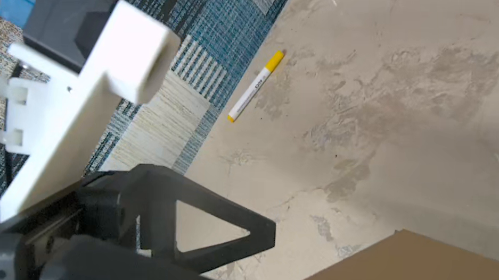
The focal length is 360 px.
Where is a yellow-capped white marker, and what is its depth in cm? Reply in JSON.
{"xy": [255, 85], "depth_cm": 60.6}
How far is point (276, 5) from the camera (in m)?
0.762
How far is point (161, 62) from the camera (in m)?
0.148
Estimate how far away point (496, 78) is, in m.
0.353
